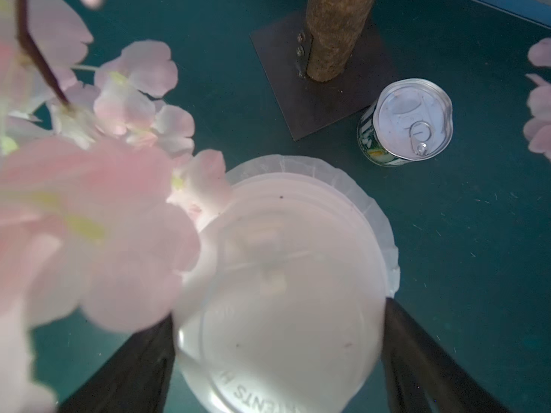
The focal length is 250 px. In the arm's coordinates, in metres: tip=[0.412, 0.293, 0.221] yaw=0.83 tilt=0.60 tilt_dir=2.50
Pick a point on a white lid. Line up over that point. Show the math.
White lid: at (278, 313)
Going straight down, the gripper lands at: (272, 324)
Error right in the image ~ 0.003 m
Error up in the image ~ 0.007 m
Image right, in the arm's axes = (cos(yaw), sin(yaw)) = (cos(0.83), sin(0.83)) = (0.675, 0.738)
Image up, in the arm's axes = (-sin(yaw), cos(yaw)) = (-0.738, 0.675)
Move = error right * image right + error up * image up = 0.003 * (0.675, 0.738) + 0.007 * (-0.738, 0.675) = (-0.003, 0.007) m
New position = tip + move = (0.412, 0.293) + (-0.003, 0.007) = (0.409, 0.300) m
Distance to move = sqrt((-0.003)**2 + 0.007**2) = 0.008 m
Lined up already (within 0.02 m)? 0.008 < 0.02, so yes
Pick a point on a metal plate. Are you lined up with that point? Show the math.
Metal plate: at (315, 104)
Going straight down, the gripper lands at: (272, 324)
Error right in the image ~ 0.040 m
Error up in the image ~ 0.165 m
Image right, in the arm's axes = (cos(yaw), sin(yaw)) = (cos(0.83), sin(0.83)) = (0.675, 0.738)
Image up, in the arm's axes = (-sin(yaw), cos(yaw)) = (-0.738, 0.675)
Move = error right * image right + error up * image up = 0.040 * (0.675, 0.738) + 0.165 * (-0.738, 0.675) = (-0.095, 0.141) m
New position = tip + move = (0.412, 0.293) + (-0.095, 0.141) = (0.317, 0.434) m
Distance to move = sqrt((-0.095)**2 + 0.141**2) = 0.170 m
Lined up (within 0.02 m)? 0.170 >= 0.02, so no
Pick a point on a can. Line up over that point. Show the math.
Can: at (405, 124)
Going straight down, the gripper lands at: (272, 324)
Error right in the image ~ 0.119 m
Error up in the image ~ 0.121 m
Image right, in the arm's axes = (cos(yaw), sin(yaw)) = (cos(0.83), sin(0.83)) = (0.675, 0.738)
Image up, in the arm's axes = (-sin(yaw), cos(yaw)) = (-0.738, 0.675)
Move = error right * image right + error up * image up = 0.119 * (0.675, 0.738) + 0.121 * (-0.738, 0.675) = (-0.009, 0.169) m
New position = tip + move = (0.412, 0.293) + (-0.009, 0.169) = (0.403, 0.462) m
Distance to move = sqrt((-0.009)**2 + 0.169**2) = 0.169 m
Lined up already (within 0.02 m)? 0.169 >= 0.02, so no
